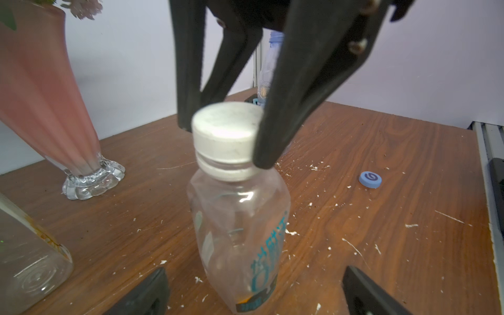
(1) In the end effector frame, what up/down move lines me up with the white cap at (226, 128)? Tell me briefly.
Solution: Target offset 6.8 cm up.
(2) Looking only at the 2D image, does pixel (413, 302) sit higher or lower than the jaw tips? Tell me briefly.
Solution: In the 2D image, pixel (413, 302) appears lower than the jaw tips.
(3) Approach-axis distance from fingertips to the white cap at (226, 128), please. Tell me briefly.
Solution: About 1.7 cm along the axis.
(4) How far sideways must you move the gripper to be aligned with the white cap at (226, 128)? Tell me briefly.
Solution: Maybe 1.2 cm left.
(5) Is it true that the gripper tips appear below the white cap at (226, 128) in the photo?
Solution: Yes.
